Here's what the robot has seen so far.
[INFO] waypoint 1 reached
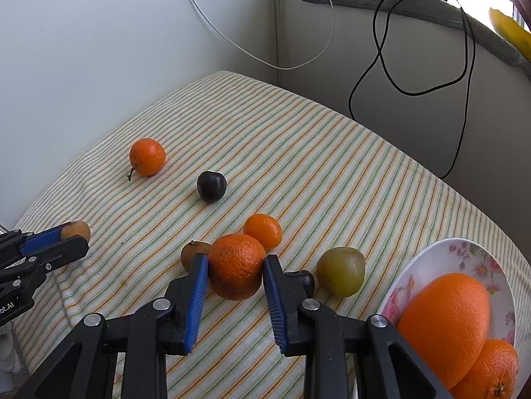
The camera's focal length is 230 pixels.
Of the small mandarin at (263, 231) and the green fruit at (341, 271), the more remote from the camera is the small mandarin.
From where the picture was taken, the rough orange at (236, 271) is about 11.4 centimetres away.
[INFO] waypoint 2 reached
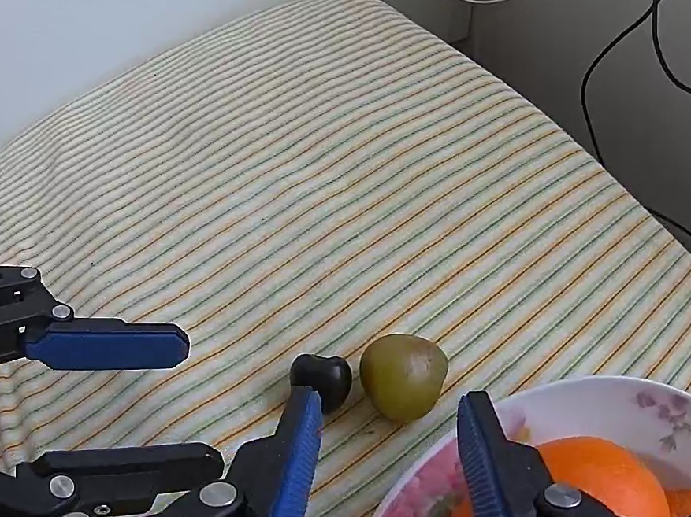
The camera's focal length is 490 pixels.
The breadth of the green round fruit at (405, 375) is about 3.3 centimetres.
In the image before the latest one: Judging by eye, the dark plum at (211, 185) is 18.3 centimetres from the camera.
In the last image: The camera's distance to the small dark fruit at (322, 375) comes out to 17.7 centimetres.
